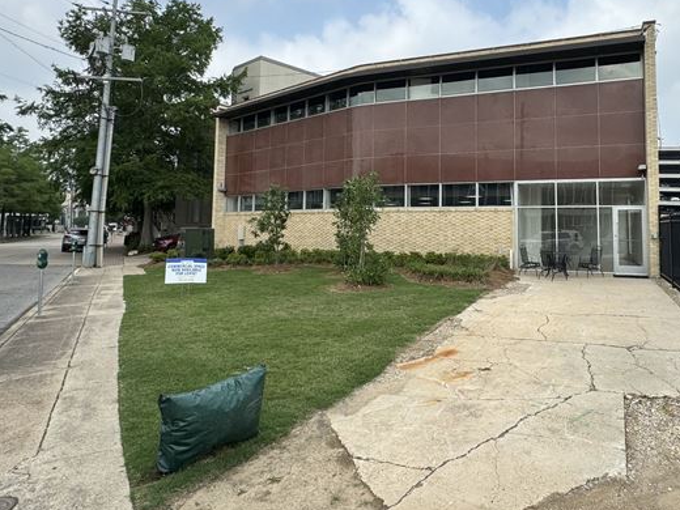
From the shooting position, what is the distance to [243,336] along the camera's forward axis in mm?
8138

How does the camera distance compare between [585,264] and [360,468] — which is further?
[585,264]

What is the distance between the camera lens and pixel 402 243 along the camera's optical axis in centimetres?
1963

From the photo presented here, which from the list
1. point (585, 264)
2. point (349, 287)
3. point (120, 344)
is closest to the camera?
point (120, 344)

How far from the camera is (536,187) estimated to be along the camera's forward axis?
55.9ft

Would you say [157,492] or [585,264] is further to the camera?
[585,264]

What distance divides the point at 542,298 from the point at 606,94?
8.87m

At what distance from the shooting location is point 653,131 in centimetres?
1469

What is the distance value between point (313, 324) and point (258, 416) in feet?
14.7

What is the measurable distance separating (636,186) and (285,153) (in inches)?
611

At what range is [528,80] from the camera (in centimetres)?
1695

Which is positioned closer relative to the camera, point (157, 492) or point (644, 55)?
point (157, 492)

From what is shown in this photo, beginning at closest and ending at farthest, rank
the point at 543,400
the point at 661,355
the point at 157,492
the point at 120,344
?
the point at 157,492 → the point at 543,400 → the point at 661,355 → the point at 120,344

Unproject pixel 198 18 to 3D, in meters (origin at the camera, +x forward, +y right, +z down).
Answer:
(37.68, -10.18, -17.44)

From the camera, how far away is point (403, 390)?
551cm

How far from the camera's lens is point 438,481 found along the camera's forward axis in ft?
11.7

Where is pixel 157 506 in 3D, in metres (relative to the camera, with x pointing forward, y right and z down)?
(3.58, -1.07, 1.51)

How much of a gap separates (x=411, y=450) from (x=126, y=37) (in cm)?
3831

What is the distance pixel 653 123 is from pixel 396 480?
1574cm

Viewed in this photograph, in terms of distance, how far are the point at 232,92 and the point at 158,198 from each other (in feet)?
27.6

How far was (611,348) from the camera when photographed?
6.68 metres

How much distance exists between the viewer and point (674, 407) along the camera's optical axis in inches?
180

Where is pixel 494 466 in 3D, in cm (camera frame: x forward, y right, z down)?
(372, 113, 149)
